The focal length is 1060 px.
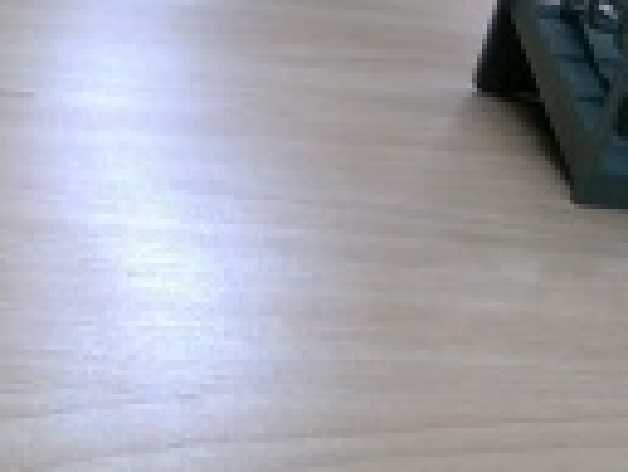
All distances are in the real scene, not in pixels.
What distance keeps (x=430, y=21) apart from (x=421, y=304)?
254 mm

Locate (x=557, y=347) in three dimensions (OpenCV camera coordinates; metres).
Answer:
(0.057, 0.027, 0.264)

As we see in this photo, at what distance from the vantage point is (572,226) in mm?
329

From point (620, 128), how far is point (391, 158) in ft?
0.241

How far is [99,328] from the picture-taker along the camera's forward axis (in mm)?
225

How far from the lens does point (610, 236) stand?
329 mm

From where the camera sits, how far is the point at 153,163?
0.302 m

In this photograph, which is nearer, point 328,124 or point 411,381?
point 411,381

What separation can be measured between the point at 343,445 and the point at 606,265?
0.421 feet

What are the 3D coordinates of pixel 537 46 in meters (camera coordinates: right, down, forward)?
(0.076, -0.066, 0.378)

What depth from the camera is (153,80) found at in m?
0.356

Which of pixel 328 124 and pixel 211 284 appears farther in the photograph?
pixel 328 124

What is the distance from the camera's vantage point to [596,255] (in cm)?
31.5

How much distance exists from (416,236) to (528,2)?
129mm

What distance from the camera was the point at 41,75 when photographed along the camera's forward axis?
0.338 meters

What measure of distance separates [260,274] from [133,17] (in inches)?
7.28

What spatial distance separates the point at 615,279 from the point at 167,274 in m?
0.128

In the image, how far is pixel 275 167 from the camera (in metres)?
0.316

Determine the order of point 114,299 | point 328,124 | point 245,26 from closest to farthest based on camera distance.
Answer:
1. point 114,299
2. point 328,124
3. point 245,26

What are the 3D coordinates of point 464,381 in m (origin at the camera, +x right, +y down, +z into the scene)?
(0.033, 0.032, 0.242)

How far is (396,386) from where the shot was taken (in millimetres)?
233

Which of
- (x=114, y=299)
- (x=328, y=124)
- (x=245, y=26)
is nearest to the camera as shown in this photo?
(x=114, y=299)
